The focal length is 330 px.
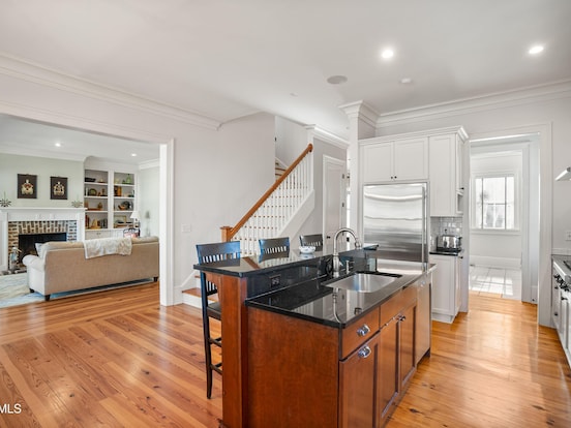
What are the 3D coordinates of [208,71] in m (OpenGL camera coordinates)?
(-0.85, 1.56, -3.59)

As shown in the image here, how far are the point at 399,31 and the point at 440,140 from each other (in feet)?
5.97

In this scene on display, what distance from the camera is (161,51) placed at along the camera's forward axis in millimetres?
3105

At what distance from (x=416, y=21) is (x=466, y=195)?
2761 millimetres

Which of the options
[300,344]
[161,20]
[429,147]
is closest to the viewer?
[300,344]

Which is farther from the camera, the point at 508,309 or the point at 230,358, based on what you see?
the point at 508,309

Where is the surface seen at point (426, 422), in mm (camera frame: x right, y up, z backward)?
(925, -1371, -2201)

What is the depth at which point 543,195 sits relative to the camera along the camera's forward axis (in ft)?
13.5

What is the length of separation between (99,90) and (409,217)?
4.18 metres

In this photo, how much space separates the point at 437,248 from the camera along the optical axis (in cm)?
463

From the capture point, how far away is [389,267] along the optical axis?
3.05m

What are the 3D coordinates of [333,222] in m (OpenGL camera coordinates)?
(0.92, -0.17, -6.37)

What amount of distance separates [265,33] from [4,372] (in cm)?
365

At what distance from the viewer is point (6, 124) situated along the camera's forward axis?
558 centimetres

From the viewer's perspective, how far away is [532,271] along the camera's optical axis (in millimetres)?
5197

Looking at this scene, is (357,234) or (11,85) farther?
(357,234)

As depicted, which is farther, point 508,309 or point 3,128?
point 3,128

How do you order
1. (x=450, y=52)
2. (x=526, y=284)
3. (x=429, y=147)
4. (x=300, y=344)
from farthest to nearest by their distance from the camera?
(x=526, y=284)
(x=429, y=147)
(x=450, y=52)
(x=300, y=344)

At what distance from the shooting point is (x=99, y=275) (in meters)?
5.39

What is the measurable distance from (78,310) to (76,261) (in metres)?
0.98

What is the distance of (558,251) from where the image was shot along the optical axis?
403 centimetres

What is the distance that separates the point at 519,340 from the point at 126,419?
390 cm

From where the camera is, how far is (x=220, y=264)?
2.15 meters
